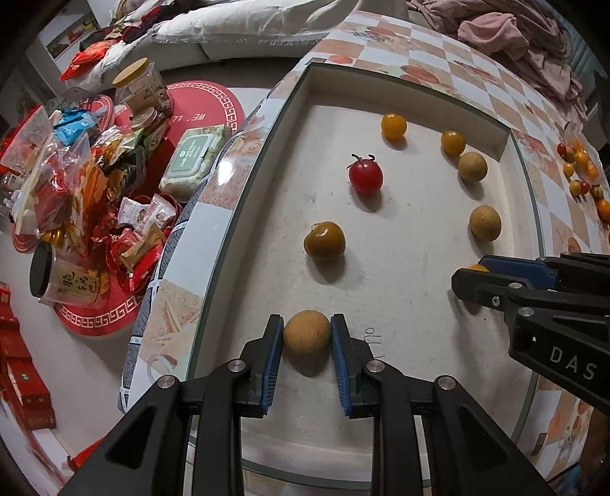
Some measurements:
### More than 1 in between the camera and pixel (363,401)? True or false?
true

### From where the camera stands, is pixel (394,67) or pixel (266,281) closer?
It's pixel (266,281).

### Depth to pixel (465,164), please.
About 5.5 in.

### I'm trying to tell which is farther from the camera, pixel (179,336) or pixel (415,72).
Pixel (415,72), I'd say.

### Judge whether pixel (402,213) lies more than 3 in away from the camera. True or false?
true

